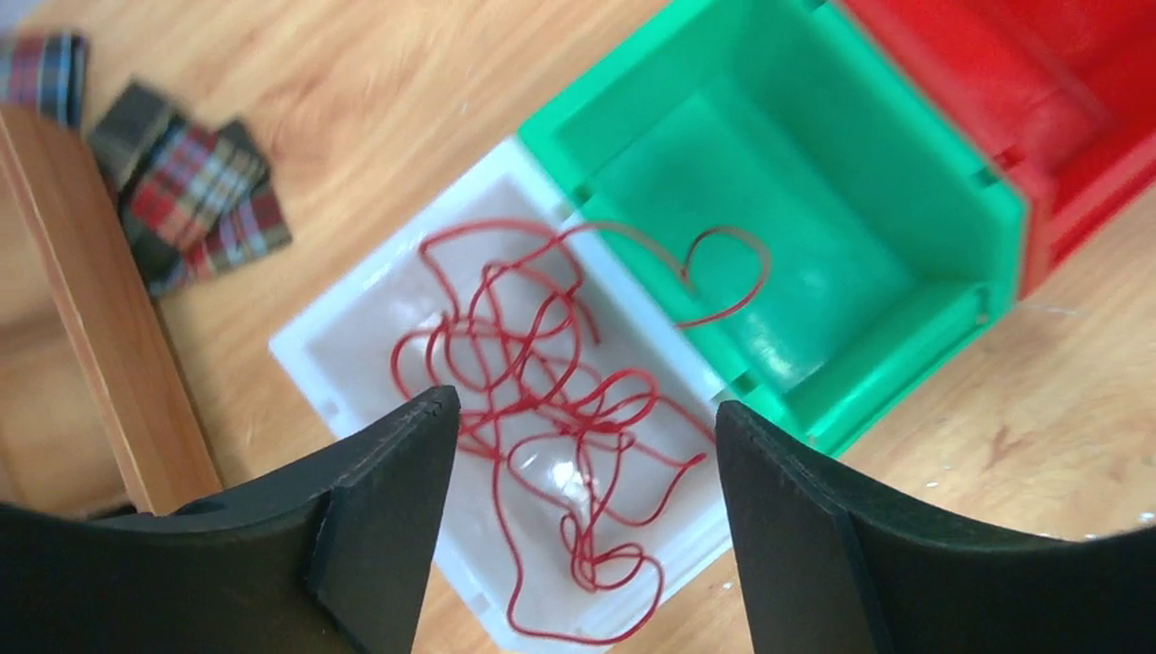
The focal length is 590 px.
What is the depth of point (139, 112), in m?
0.30
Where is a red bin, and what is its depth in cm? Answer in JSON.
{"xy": [1033, 68], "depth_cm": 28.3}
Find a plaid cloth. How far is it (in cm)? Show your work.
Location: (202, 173)
Edge pixels: (154, 232), (226, 141)
Size in the image = sqrt((226 - 154)^2 + (232 - 141)^2) = 116 px
Real size: about 5.7 cm
Distance from the camera = focal length * real size / size in the image = 590 * 5.7 / 116 = 29.0 cm
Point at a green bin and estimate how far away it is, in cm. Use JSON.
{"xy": [749, 123], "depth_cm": 28.9}
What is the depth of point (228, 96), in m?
0.31
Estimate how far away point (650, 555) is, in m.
0.24
